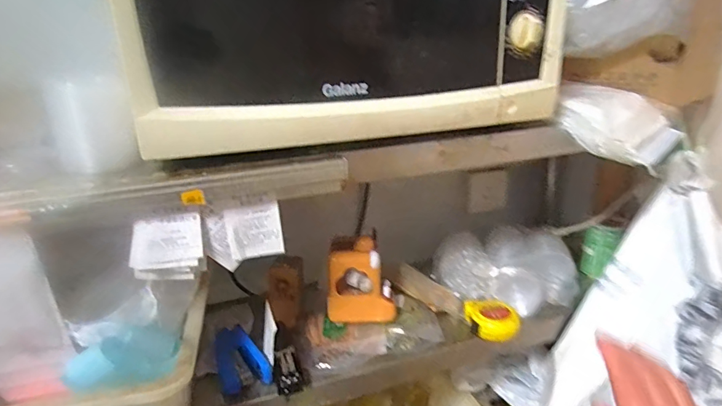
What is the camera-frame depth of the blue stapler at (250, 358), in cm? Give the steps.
Edges: (224, 327), (239, 393)
True span parallel to the image plane ≈ 8.9 cm
Apparent span = √((239 − 224)² + (393 − 327)²) = 68 px
Focal length ≈ 450 px
Depth = focal length × true span ÷ apparent span = 450 × 8.9 ÷ 68 = 58.9 cm
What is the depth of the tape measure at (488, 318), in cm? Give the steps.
Edges: (465, 319), (521, 319)
True span parallel to the image plane ≈ 8.0 cm
Apparent span = 521 − 465 = 56 px
Depth = focal length × true span ÷ apparent span = 450 × 8.0 ÷ 56 = 64.3 cm
